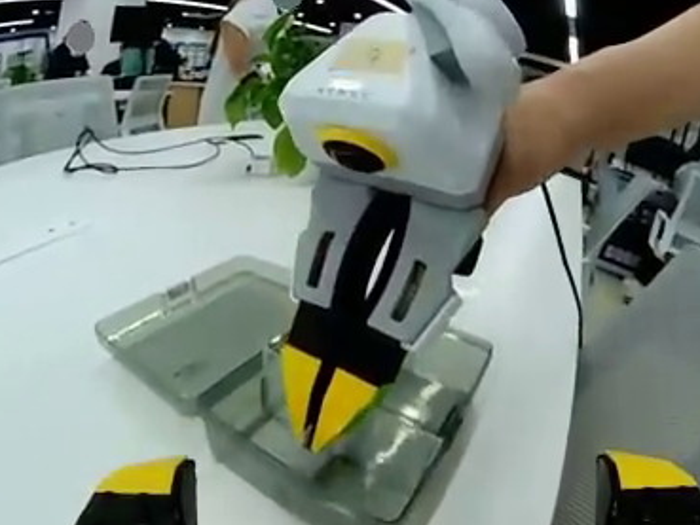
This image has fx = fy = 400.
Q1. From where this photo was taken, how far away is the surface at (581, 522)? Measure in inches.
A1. ~7.1in

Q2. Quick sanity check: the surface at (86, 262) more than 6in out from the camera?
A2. yes

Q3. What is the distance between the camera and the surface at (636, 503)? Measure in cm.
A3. ~6.3cm

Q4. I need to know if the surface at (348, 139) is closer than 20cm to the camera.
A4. yes

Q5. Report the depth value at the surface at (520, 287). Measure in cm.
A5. ~45.8cm

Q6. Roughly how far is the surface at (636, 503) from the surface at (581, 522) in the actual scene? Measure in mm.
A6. ~175mm

